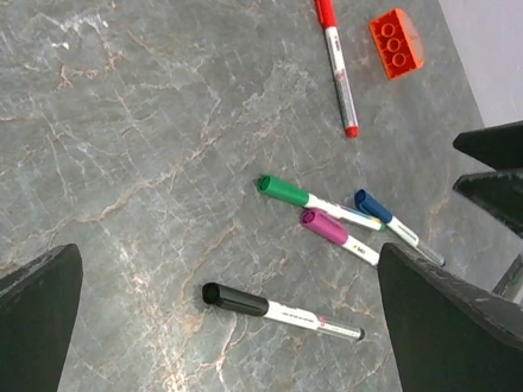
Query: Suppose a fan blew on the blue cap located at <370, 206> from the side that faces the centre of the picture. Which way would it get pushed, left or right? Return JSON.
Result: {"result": "right"}
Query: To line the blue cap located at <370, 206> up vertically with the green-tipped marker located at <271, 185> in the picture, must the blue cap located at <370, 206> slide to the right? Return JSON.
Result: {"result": "no"}
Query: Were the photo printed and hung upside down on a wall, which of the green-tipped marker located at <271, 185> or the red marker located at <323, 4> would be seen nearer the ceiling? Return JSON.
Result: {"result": "the green-tipped marker"}
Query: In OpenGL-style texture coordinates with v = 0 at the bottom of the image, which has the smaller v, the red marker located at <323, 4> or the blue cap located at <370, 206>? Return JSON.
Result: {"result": "the blue cap"}
